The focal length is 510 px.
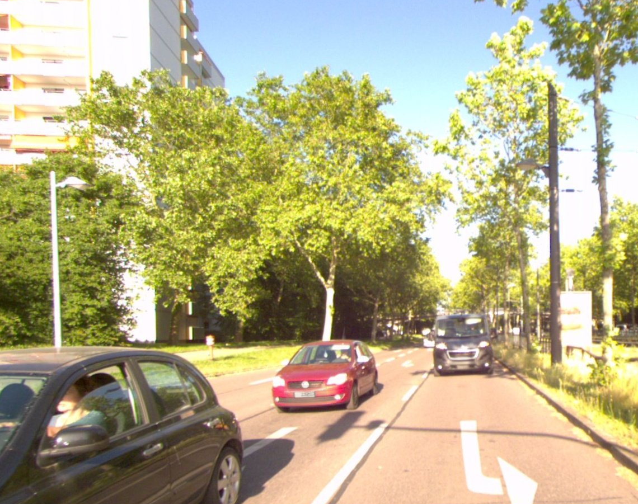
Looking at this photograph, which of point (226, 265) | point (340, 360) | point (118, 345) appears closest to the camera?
point (340, 360)

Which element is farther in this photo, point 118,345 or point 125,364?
point 118,345

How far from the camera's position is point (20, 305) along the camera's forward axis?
29.1 meters

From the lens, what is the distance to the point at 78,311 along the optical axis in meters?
29.6

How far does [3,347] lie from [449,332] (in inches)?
771

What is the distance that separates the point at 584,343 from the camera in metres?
16.3

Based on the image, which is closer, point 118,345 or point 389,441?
point 389,441

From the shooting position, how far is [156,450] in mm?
3906

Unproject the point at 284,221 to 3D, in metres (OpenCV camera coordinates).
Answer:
(-1.54, -1.76, 33.52)

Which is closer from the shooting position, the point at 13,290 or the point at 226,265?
the point at 13,290

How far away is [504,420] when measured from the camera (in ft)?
27.2

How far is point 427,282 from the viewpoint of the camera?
213ft

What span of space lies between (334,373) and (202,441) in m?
6.31

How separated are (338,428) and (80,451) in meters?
6.17

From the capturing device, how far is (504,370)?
58.9ft

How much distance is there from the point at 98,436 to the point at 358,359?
8.71 metres

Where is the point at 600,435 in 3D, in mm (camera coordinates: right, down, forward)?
(3769, 2421, 5916)

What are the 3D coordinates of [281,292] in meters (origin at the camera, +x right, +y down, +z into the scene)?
(-3.24, 4.44, 57.84)

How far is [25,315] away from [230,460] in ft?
89.3

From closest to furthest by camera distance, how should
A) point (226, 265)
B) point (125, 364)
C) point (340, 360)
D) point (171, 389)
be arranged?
point (171, 389)
point (340, 360)
point (125, 364)
point (226, 265)

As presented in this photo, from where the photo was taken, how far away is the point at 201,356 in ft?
102

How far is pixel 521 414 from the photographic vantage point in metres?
8.87

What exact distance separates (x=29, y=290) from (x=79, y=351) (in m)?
3.44
